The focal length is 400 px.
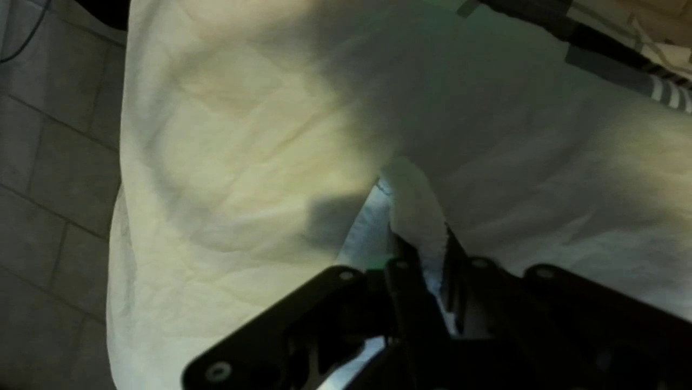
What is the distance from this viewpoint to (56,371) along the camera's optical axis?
1.513 metres

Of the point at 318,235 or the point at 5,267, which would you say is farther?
the point at 5,267

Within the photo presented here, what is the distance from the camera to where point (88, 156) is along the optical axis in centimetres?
129.8

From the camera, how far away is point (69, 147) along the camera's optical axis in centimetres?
130.8

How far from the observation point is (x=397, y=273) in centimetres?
12.1

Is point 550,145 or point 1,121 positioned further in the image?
point 1,121

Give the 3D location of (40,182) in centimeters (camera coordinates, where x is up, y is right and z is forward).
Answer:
(4.9, -105.1, 135.9)

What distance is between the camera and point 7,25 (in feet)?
4.175

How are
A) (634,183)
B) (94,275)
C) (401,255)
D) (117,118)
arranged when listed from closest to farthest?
(401,255)
(634,183)
(117,118)
(94,275)

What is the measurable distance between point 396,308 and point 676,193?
0.161 metres

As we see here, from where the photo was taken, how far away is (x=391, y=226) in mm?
161

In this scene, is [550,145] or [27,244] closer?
[550,145]

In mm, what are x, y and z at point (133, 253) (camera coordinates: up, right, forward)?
(-35, -132, 244)

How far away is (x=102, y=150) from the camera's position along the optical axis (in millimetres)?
1282

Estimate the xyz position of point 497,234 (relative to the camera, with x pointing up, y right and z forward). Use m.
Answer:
(-0.019, 0.074, 0.195)

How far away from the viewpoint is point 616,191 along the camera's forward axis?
0.601ft

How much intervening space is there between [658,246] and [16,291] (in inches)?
74.87

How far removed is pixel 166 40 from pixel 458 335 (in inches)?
7.69

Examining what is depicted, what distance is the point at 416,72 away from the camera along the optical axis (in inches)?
7.51

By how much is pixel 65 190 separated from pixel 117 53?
0.503 m

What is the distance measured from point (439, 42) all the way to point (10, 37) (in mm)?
1632

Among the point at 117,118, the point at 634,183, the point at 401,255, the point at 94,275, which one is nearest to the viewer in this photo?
the point at 401,255

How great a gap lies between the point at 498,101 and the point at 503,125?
1.1 centimetres
